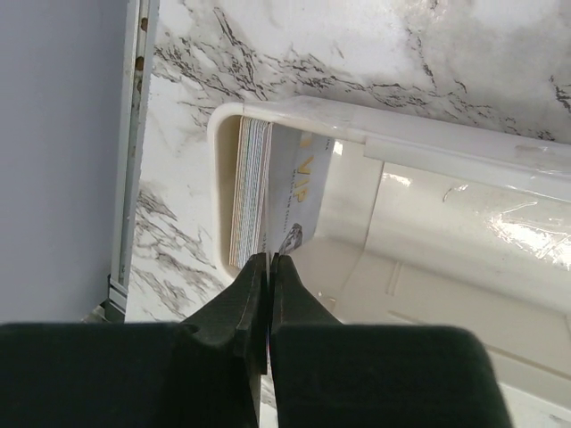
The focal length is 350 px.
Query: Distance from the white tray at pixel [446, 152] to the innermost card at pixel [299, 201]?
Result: Approximately 83 mm.
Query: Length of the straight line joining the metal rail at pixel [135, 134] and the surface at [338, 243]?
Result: Roughly 190 mm.
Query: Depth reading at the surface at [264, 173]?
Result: The camera is 147 mm from the surface at [264, 173].
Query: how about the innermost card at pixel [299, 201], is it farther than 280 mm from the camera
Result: no
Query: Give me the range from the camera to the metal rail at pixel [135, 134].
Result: I'd say 283 mm.
